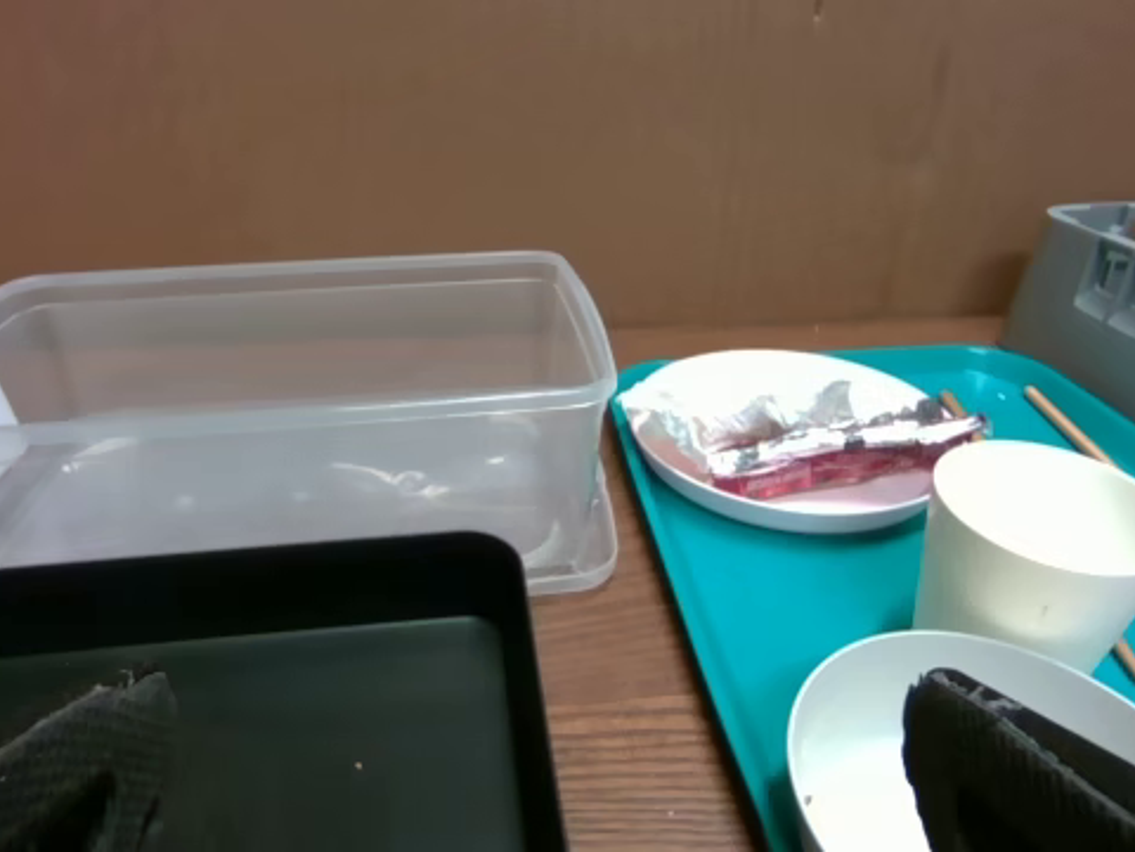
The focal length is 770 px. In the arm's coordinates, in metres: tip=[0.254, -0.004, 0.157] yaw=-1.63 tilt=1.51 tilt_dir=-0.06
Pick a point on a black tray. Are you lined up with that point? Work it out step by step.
Black tray: pixel (344, 652)
Spot straight below the gripper: below the picture
Offset right in the picture ≈ -0.083 m
Offset up in the picture ≈ 0.165 m
Picture right, in the arm's axes = (cos(yaw), sin(yaw)) = (cos(-1.63), sin(-1.63)) = (-0.059, -0.998)
Picture up, in the arm's axes = (-sin(yaw), cos(yaw)) = (0.998, -0.059)
Move = offset right * picture right + offset up * picture up = -0.083 * (-0.059, -0.998) + 0.165 * (0.998, -0.059) = (0.170, 0.073) m
Goal = tip + move = (0.254, -0.004) + (0.170, 0.073) = (0.424, 0.069) m
Distance to move = sqrt(0.170^2 + 0.073^2) = 0.185 m
Lined up (within 0.02 m)? 0.185 >= 0.02, so no
